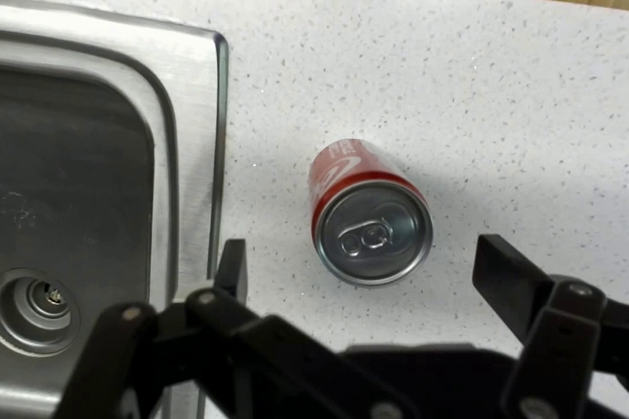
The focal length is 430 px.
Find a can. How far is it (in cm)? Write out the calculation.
Pixel: (371, 223)
Edge pixels: (319, 256), (404, 176)
Size in pixels = sqrt((404 - 319)**2 + (256 - 176)**2) = 117 px
Actual size ~ 5.3 cm
Depth = focal length * actual size / size in pixels = 430 * 5.3 / 117 = 19.5 cm
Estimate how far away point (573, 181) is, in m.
0.287
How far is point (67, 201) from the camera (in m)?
0.446
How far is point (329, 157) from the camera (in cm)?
25.1
